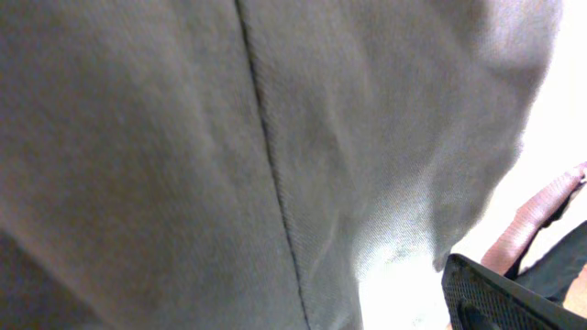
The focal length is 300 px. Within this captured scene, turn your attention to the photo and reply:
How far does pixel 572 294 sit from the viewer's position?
0.486 metres

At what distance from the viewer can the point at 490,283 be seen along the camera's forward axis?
0.228 feet

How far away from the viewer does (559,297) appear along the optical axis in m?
0.488

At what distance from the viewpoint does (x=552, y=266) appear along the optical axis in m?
0.460

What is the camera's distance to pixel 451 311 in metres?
0.083

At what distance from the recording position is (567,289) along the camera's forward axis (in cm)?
48.6

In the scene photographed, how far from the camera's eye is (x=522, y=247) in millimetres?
445

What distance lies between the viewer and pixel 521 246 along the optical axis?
0.442 metres

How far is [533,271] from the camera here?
0.457 metres
